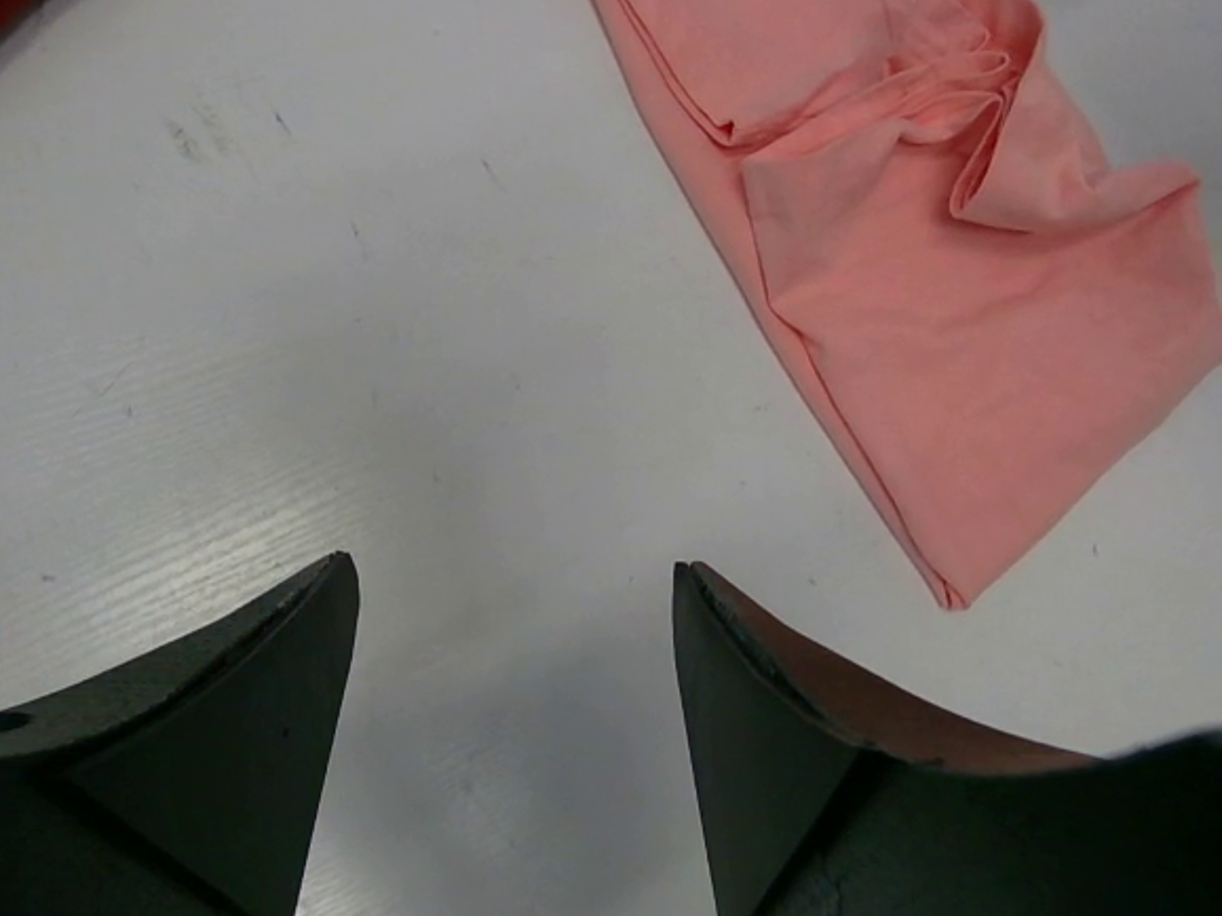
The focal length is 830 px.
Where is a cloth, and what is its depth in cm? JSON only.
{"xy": [984, 304], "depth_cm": 35.8}
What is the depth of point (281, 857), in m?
0.111
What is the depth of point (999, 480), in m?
0.359
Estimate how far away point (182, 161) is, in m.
0.322
